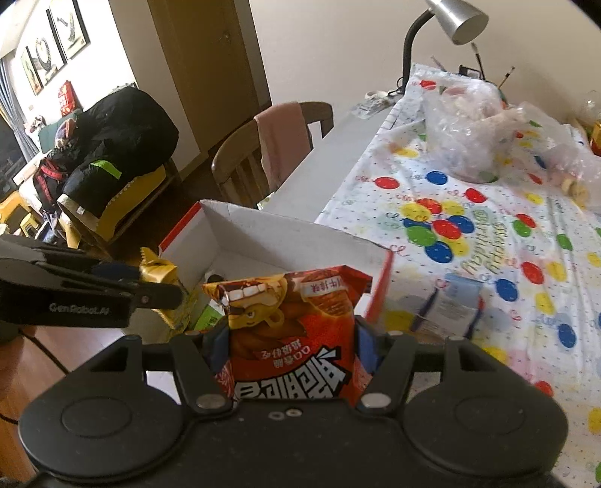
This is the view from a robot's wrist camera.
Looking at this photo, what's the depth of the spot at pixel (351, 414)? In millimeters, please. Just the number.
54
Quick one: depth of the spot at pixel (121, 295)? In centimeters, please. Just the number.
15
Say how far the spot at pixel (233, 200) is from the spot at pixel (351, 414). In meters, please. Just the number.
0.71
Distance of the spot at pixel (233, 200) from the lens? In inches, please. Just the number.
28
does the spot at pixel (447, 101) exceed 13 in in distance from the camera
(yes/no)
yes
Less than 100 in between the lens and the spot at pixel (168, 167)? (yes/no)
yes
